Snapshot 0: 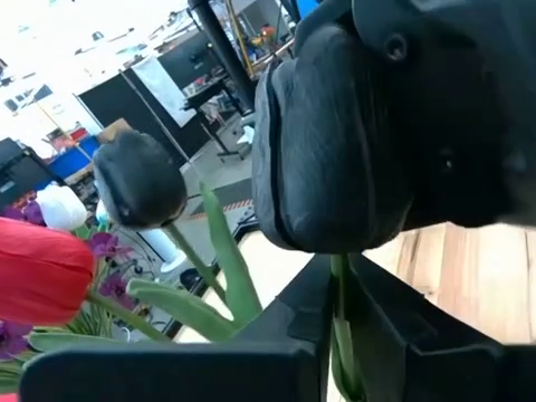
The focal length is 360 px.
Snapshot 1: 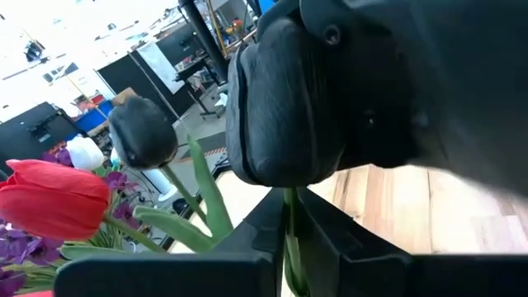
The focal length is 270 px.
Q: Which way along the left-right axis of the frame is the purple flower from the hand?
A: Left
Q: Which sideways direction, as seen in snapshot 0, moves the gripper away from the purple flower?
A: Right
